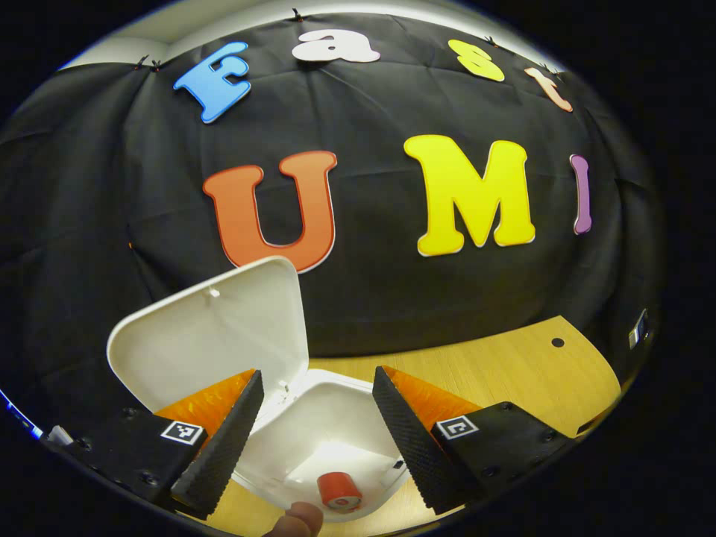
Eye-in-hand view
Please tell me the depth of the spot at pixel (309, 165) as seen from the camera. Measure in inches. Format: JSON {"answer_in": 17.9}
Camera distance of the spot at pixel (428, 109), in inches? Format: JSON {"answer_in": 16.5}
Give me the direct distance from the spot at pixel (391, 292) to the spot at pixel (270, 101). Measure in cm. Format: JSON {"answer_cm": 59.5}
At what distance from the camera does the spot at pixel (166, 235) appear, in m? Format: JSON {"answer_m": 0.446}
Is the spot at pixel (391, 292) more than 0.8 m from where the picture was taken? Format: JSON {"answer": false}
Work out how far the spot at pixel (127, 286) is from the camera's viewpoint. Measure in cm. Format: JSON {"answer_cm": 40.6}
